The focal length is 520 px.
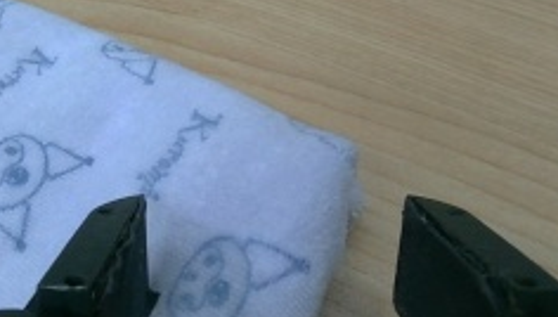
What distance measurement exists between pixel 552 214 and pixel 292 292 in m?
0.081

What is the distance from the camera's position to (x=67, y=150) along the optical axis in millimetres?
121

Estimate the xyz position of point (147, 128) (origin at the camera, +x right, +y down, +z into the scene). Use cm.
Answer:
(-3.2, -0.7, 12.3)

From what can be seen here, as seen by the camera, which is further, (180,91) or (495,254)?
(180,91)

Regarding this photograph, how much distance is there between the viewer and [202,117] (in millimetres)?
123

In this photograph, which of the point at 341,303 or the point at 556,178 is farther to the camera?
the point at 556,178

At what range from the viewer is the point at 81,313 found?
0.196 ft

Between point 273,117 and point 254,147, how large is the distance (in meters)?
0.012

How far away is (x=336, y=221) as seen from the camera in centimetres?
10.7

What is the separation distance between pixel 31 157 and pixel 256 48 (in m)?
0.082

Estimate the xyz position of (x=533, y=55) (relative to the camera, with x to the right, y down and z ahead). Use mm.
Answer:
(78, -31, 169)

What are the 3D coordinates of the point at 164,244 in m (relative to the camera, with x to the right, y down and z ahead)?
(-0.023, 0.018, 0.102)

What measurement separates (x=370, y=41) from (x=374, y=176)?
5.2 cm

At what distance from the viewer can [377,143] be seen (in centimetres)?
15.0

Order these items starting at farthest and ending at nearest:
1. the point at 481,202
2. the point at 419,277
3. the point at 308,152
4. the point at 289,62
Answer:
the point at 289,62, the point at 481,202, the point at 308,152, the point at 419,277

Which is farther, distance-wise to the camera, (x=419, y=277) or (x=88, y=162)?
(x=88, y=162)

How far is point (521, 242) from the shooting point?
0.437ft

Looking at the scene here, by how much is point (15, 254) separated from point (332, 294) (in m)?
0.073

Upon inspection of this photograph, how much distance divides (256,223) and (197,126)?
3.2 cm

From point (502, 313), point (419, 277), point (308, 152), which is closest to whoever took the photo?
point (502, 313)

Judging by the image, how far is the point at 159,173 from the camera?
114 mm

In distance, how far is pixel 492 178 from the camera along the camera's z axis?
144mm

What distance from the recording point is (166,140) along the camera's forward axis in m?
0.120
